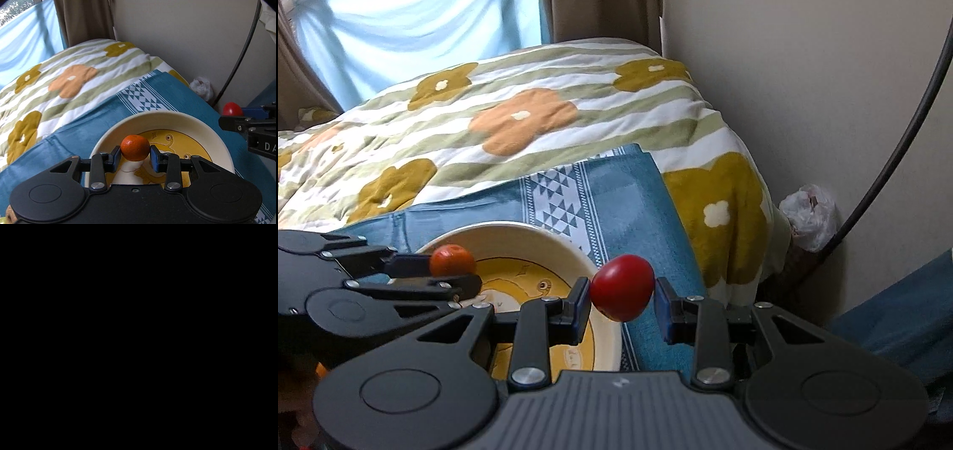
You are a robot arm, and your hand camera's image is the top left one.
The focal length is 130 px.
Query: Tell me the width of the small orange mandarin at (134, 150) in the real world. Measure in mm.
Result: 32 millimeters
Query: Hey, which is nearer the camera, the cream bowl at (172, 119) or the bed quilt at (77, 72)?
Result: the cream bowl
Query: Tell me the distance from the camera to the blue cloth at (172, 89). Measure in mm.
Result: 266 millimeters
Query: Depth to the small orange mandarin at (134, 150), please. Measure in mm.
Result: 134 millimeters
